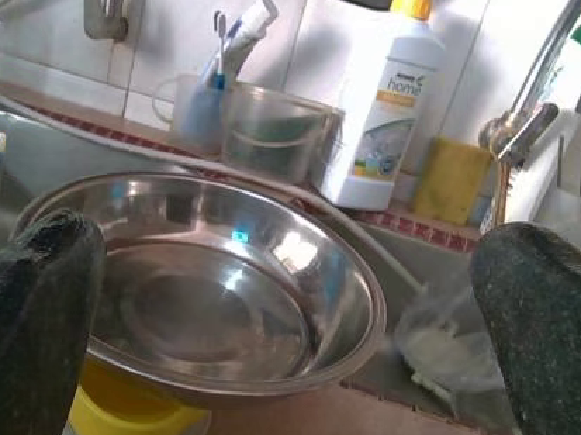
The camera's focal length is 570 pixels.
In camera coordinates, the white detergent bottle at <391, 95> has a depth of 571 mm.
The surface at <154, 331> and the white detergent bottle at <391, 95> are 418 mm apart.
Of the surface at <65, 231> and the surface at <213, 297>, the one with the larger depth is the surface at <213, 297>.
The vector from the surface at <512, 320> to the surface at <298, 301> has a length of 163 mm.
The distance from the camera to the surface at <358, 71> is 585 mm.
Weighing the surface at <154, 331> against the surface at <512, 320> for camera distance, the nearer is the surface at <512, 320>.
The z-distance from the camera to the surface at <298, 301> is 247 mm.
